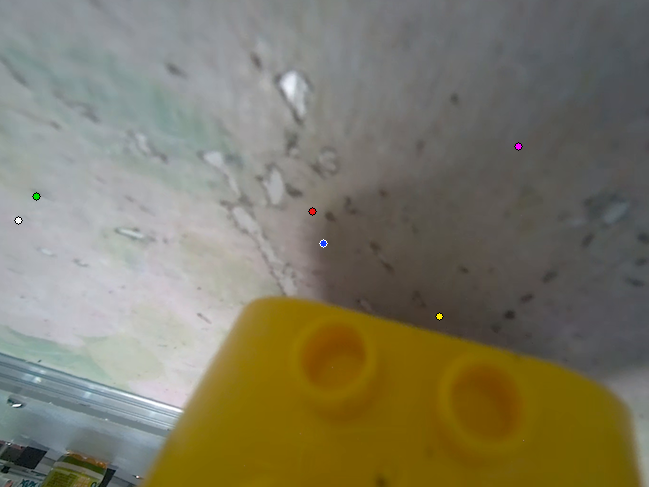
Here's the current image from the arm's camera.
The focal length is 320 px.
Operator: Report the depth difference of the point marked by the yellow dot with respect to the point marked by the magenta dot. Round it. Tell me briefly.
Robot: Around 0.03 m, I think.
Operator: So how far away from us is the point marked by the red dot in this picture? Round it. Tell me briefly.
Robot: Around 0.06 m.
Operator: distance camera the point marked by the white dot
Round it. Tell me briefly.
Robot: Maybe 0.09 m.
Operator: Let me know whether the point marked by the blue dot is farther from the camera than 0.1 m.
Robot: no
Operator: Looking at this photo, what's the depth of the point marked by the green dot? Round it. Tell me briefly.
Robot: Somewhere near 0.08 m.
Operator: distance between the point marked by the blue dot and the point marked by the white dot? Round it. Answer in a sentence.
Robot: They're about 0.08 m apart.
